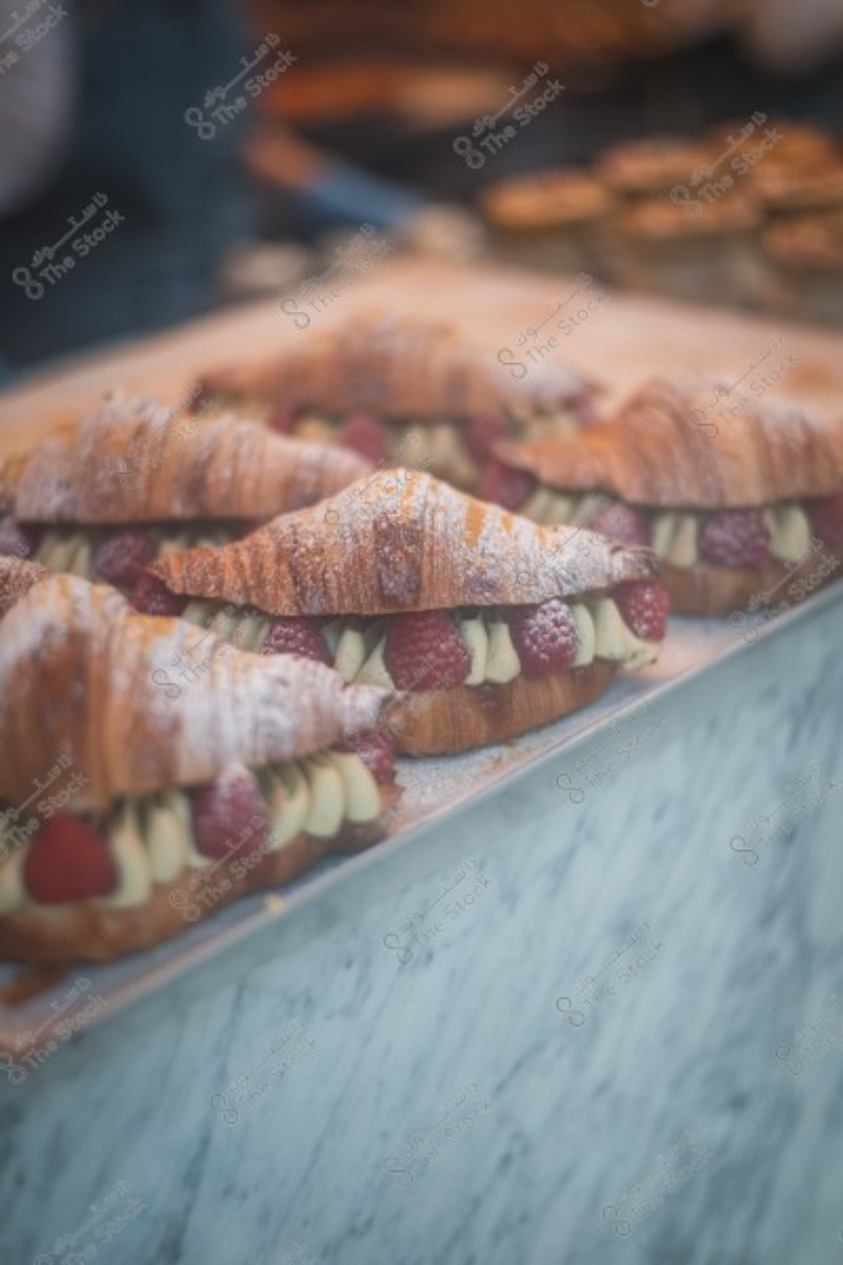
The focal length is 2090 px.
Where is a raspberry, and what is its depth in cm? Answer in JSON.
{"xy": [230, 816], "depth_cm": 51.4}
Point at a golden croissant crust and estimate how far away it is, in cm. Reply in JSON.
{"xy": [403, 555], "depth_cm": 57.5}
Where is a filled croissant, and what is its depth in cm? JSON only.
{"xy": [437, 606], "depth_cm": 57.3}
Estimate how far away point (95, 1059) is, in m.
0.50
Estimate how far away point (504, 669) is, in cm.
58.0
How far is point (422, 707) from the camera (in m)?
0.57
